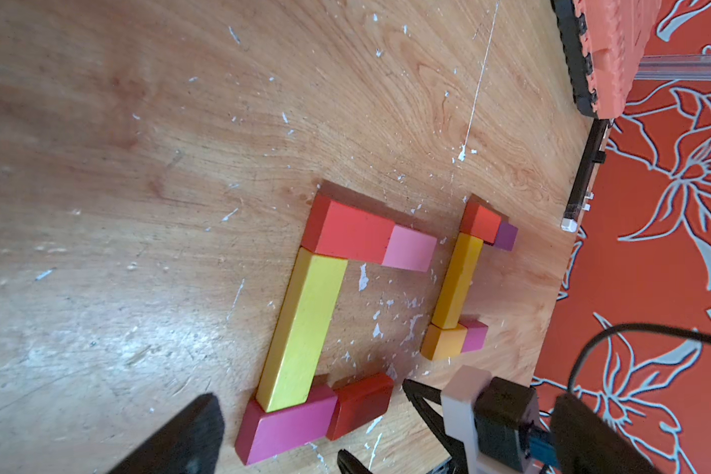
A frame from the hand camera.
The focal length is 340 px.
Prompt: Measured only along the gripper's pointing direction, how far away from the fingertips is the magenta block seen at (280, 431)? Tell me briefly.
Response: Still 6 cm.

Prompt: You're looking through the wrist camera. How would you move to aim straight at the magenta block seen at (280, 431)? Answer in a sentence.
Response: That's 6 cm to the left and 11 cm down.

Prompt: How far must the jaws travel forward to reach the level of the yellow bar seen at (317, 271)? Tell me briefly.
Response: About 10 cm.

Prompt: How long is a straight line from the fingertips to the red block seen at (364, 397)? Tell me briefly.
Response: 18 cm away.

Prompt: Does the yellow bar seen at (317, 271) appear on the right-hand side relative to the gripper?
Response: nope

